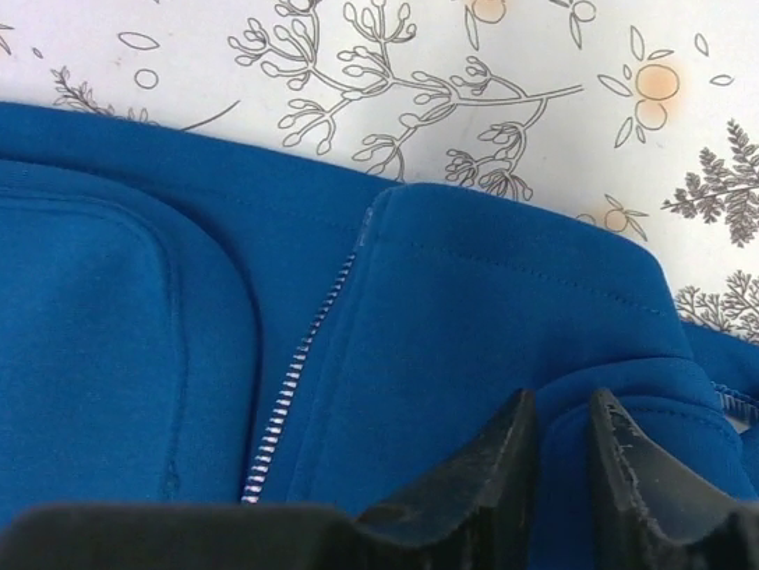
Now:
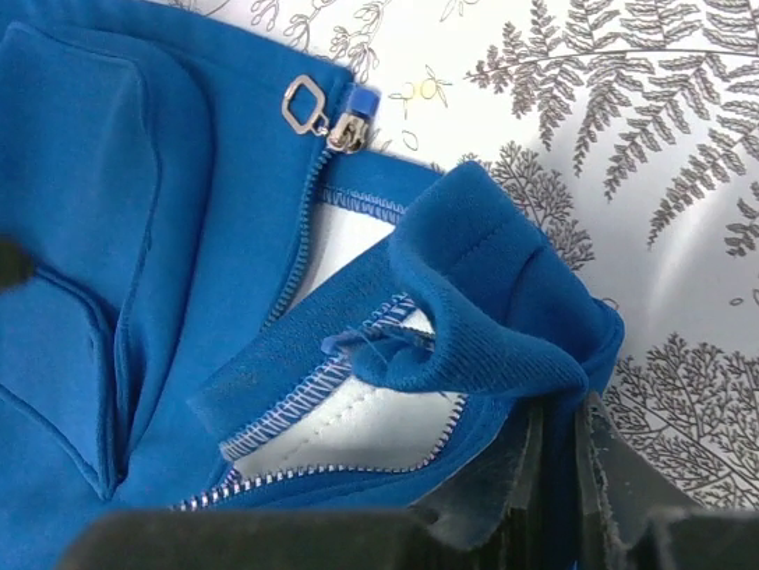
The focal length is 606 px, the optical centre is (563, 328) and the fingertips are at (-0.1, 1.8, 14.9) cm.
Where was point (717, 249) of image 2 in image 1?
out of view
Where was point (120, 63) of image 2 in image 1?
[65, 208]
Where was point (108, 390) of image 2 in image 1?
out of view
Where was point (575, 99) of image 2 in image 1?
out of view
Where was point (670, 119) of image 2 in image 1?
out of view
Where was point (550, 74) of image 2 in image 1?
out of view
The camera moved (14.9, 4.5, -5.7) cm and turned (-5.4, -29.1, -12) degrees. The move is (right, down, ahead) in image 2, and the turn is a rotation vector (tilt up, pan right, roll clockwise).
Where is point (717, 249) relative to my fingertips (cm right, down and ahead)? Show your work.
Same point in image 1: out of view, so can't triangulate
Estimated depth ≈ 15.6 cm
Right of the camera = (x - centre x) × depth / focal length = (717 - 563) × 15.6 / 606 = 4.0 cm
Down from the camera = (y - centre y) × depth / focal length = (249 - 328) × 15.6 / 606 = -2.0 cm
From the fingertips = (right, down, depth) - fingertips = (4.0, -2.0, 15.6) - (-0.1, 1.8, 14.9) = (4.1, -3.8, 0.7) cm
If I closed now, would that point be between the fingertips? no
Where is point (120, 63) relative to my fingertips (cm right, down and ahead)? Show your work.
Same point in image 1: (65, 208)
Lens distortion: small
Corrected for the turn = (65, 208) rotated by (5.4, 29.1, 12) degrees = (477, 125)
Parallax in x = 477 - 120 = 357 px
Pixels from centre = 477 - 563 = -86 px
Depth = (focal length × move right - pixels from centre × move ahead) / parallax = (606 × 14.9 - (-86) × (-5.7)) / 357 = (9029.4 - 490.2) / 357 = 8539.2 / 357 = 23.9 cm
Right of the camera ≈ -17.8 cm
Down from the camera ≈ -10.6 cm
From the fingertips = (right, down, depth) - fingertips = (-17.8, -10.6, 23.9) - (-0.1, 1.8, 14.9) = (-17.7, -12.4, 9.0) cm
If I closed now, would that point be between the fingertips? no
